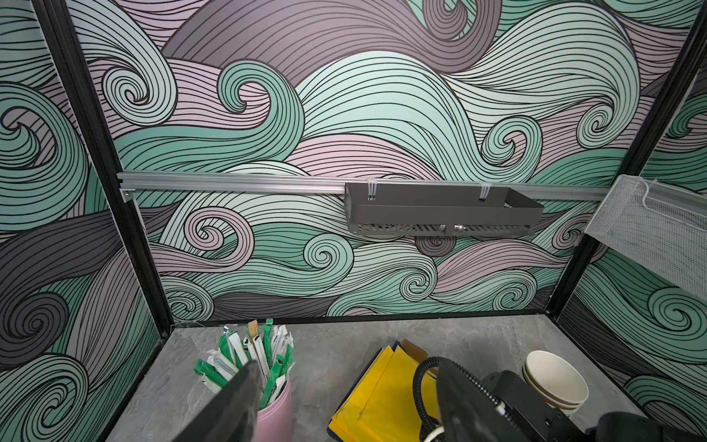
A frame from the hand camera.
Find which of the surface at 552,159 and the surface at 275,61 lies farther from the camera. the surface at 552,159
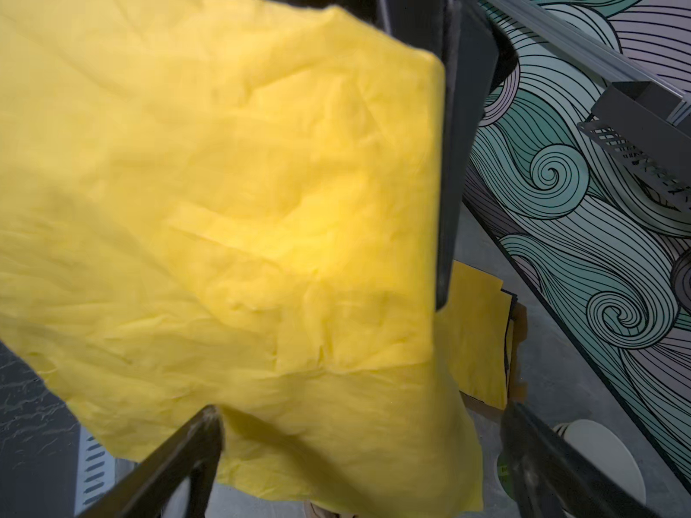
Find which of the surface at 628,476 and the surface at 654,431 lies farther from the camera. the surface at 654,431
